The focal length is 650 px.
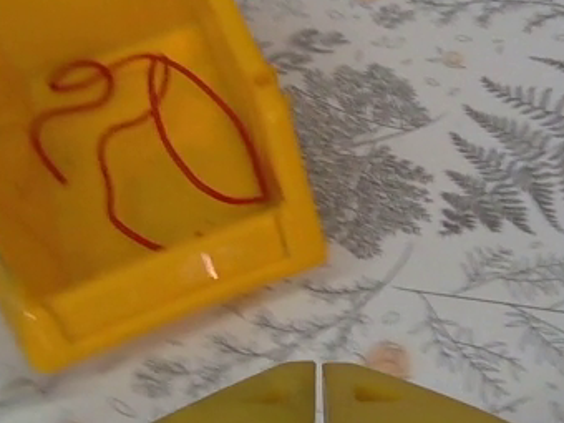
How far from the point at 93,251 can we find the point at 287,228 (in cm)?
10.1

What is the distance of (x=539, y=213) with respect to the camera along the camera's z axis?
285mm

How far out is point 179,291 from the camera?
253mm

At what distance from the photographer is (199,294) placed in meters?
0.255

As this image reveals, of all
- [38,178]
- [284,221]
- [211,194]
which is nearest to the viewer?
[284,221]

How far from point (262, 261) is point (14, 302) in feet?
0.297

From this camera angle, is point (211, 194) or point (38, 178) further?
point (38, 178)

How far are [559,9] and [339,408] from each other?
1.053ft

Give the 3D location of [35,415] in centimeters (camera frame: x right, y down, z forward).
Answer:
(-10.0, 8.3, 27.7)

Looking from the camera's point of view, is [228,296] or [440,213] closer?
[228,296]

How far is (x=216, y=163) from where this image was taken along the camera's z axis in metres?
0.313

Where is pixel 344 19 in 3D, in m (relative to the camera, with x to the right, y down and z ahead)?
(0.034, -0.106, 0.349)

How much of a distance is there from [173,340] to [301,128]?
117 mm

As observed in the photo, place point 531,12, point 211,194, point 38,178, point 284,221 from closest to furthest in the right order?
1. point 284,221
2. point 211,194
3. point 38,178
4. point 531,12

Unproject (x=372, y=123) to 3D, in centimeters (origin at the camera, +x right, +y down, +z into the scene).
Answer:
(4.5, -4.4, 31.7)

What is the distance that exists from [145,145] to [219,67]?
54mm

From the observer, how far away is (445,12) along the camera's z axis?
1.120ft

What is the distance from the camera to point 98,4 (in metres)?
0.320

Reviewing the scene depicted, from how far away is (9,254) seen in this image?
0.788 feet

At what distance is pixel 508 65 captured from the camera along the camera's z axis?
1.055ft

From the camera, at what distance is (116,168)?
0.319 metres

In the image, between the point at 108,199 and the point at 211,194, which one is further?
the point at 108,199
